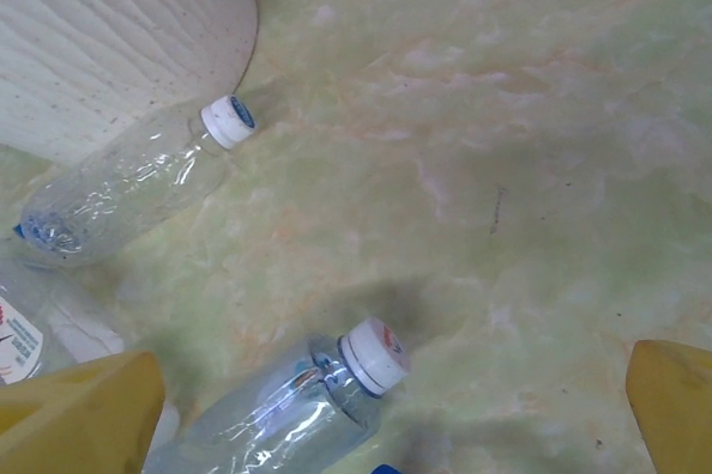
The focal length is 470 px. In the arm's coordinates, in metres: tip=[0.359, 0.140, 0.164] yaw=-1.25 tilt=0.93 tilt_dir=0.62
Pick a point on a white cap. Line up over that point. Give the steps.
White cap: at (375, 357)
Spot straight below the gripper: (510, 389)
Error right in the image ≈ -0.049 m
Error up in the image ≈ 0.013 m
Image right, in the arm's axes = (cos(yaw), sin(yaw)) = (cos(-1.25), sin(-1.25)) = (0.315, -0.949)
Image up, in the arm's axes = (-sin(yaw), cos(yaw)) = (0.949, 0.315)
Move = error right × image right + error up × image up = -0.049 × (0.315, -0.949) + 0.013 × (0.949, 0.315) = (-0.003, 0.051) m
Goal = tip + move = (0.359, 0.140) + (-0.003, 0.051) = (0.356, 0.191) m
Distance to move = √((-0.003)² + 0.051²) = 0.051 m
Already lined up (within 0.02 m)? 0.051 ≥ 0.02, so no
